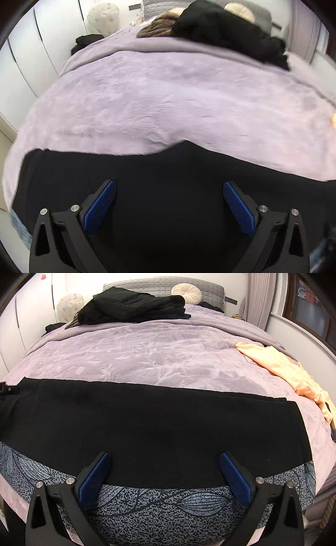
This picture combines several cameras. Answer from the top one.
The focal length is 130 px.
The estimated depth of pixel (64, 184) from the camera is 115mm.
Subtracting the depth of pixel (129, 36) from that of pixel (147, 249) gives -297mm.
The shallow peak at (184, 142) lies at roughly 134mm from the camera.
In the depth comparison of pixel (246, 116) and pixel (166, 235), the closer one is pixel (166, 235).
